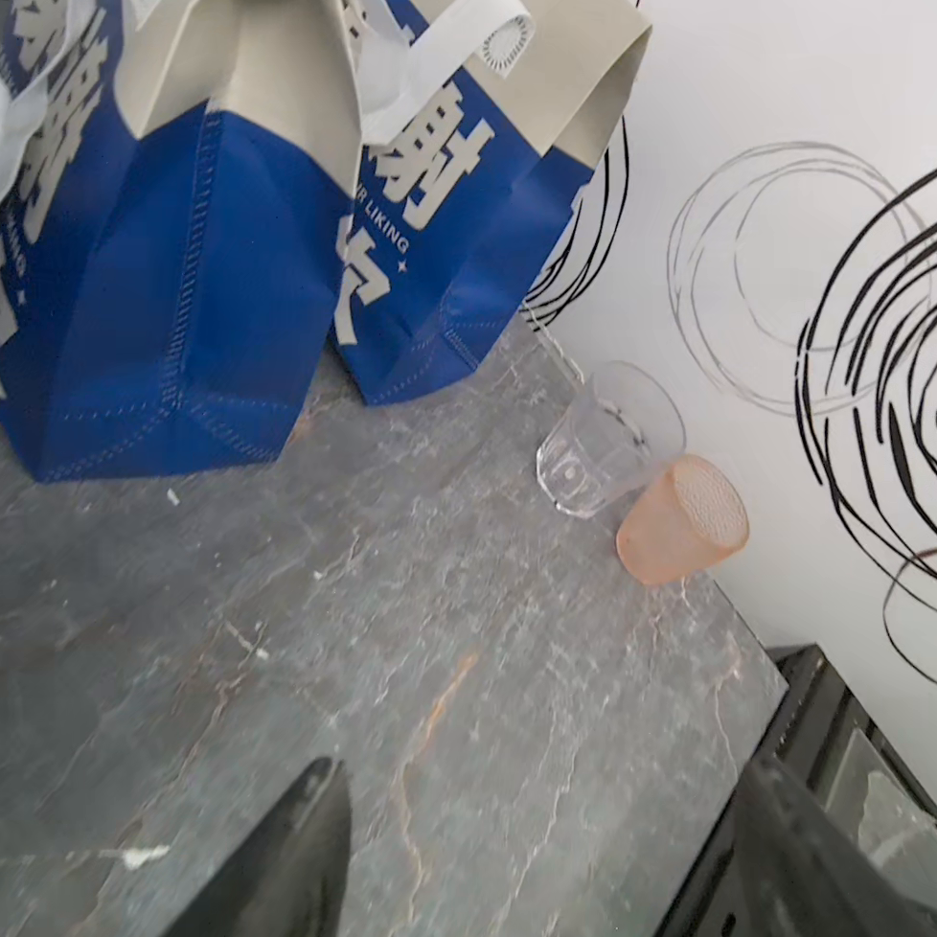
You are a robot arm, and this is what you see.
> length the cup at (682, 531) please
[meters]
0.097 meters end to end.
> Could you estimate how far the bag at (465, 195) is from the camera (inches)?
The camera is 13.7 inches from the bag at (465, 195).
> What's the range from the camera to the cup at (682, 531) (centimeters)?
Estimated at 43.8 centimeters.
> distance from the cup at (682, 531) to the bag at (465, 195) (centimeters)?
24.8 centimeters or so.
